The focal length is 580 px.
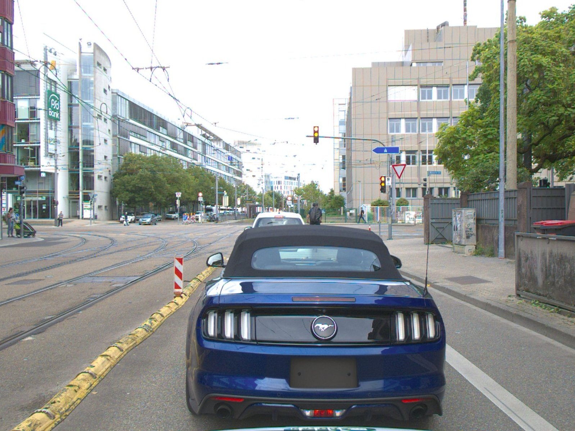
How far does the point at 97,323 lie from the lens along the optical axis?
8.08 meters

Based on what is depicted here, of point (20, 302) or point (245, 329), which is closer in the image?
point (245, 329)

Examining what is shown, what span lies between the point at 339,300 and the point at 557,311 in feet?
19.1

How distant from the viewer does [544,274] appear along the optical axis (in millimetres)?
8712

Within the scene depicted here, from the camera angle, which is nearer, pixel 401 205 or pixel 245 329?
pixel 245 329

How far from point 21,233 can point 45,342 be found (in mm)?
31184

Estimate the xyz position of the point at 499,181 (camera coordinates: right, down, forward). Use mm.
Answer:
(6809, -1040, 18492)

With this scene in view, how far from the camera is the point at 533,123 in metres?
28.3

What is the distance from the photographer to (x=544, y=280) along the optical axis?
8.76 metres

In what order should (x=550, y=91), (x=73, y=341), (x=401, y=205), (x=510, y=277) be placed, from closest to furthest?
(x=73, y=341), (x=510, y=277), (x=550, y=91), (x=401, y=205)

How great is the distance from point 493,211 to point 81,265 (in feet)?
39.7

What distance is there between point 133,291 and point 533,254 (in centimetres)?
719

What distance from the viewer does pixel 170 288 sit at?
459 inches

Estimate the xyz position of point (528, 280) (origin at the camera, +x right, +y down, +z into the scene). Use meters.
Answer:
(3.88, 1.00, 9.29)

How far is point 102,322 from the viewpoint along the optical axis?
804 cm

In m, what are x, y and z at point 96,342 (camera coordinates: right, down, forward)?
(-2.26, 1.43, 6.91)

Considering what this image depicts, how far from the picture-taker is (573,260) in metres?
7.93

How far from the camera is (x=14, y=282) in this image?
1306 cm

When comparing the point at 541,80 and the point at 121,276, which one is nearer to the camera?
the point at 121,276

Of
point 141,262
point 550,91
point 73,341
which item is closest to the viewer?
point 73,341

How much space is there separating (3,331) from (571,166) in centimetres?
1458

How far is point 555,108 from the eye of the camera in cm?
2414

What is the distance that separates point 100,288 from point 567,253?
8.53 metres
